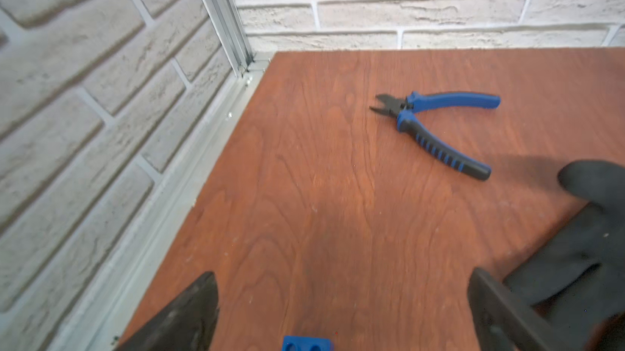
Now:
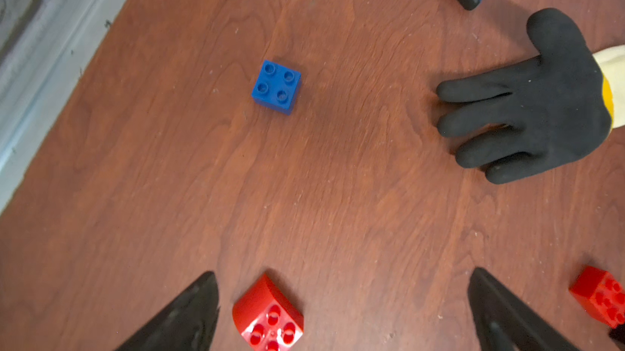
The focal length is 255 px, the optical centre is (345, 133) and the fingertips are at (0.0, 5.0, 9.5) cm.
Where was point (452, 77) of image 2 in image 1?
[511, 264]
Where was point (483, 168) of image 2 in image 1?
out of view
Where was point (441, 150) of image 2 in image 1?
out of view
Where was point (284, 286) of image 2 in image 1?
out of view
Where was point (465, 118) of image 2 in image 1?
[564, 321]
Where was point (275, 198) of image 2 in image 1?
out of view
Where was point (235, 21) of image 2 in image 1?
[248, 288]
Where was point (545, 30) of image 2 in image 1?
[585, 184]
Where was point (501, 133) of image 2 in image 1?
out of view
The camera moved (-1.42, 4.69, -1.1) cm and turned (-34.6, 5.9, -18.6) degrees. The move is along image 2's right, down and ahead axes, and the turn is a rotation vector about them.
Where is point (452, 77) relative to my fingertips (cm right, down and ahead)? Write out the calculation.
Match in image 1: (511, 264)
Lens distortion: small, but non-square pixels can throw off triangulation
Depth by eye ≈ 25.2 cm
Right of the camera ≈ 10.6 cm
Down from the camera ≈ -5.2 cm
From the fingertips = (right, down, depth) - fingertips = (10.6, -5.2, 25.2) - (0.0, 5.0, 9.5) = (10.6, -10.2, 15.7) cm
Between the fingers? no
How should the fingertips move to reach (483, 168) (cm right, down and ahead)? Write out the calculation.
Match in image 1: out of view, so can't triangulate
Depth by eye ≈ 24.4 cm
Right of the camera ≈ 13.2 cm
Down from the camera ≈ 3.1 cm
From the fingertips = (right, down, depth) - fingertips = (13.2, 3.1, 24.4) - (0.0, 5.0, 9.5) = (13.2, -1.9, 14.9) cm
Between the fingers? no
